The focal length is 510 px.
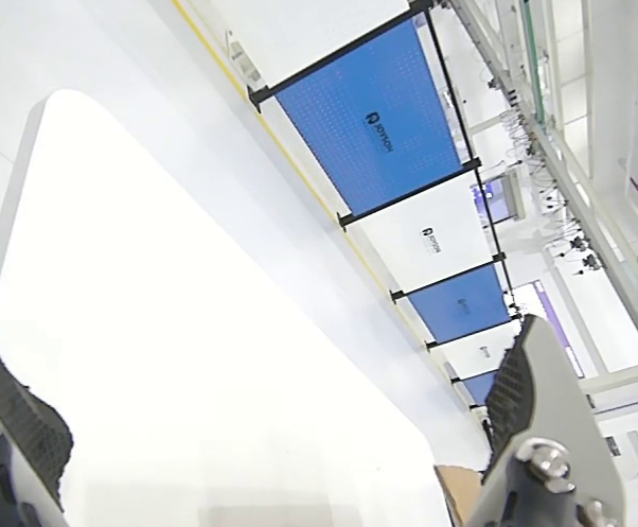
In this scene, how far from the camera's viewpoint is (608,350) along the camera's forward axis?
21.748 feet

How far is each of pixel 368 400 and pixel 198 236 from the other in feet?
1.366

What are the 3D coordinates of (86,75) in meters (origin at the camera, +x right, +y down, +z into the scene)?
(-0.729, -0.593, 1.554)

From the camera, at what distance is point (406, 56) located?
3.104 meters

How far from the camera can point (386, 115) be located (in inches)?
134.32

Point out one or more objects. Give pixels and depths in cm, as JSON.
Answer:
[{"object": "table", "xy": [111, 226], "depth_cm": 30.7}]

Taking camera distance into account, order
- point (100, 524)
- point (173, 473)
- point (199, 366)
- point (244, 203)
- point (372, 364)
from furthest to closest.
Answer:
point (372, 364) → point (244, 203) → point (199, 366) → point (173, 473) → point (100, 524)

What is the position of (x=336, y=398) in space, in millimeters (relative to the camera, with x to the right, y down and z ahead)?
(21, 159, 598)

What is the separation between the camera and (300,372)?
1.700 feet

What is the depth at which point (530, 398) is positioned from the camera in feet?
0.320

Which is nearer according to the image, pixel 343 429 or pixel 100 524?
pixel 100 524

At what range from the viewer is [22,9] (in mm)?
1374

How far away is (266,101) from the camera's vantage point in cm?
321.5

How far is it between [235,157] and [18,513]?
2567 mm

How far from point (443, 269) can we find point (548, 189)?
2728 millimetres

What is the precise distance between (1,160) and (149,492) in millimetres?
1129

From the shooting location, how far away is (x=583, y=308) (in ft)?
21.988

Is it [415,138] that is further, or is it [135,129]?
[415,138]
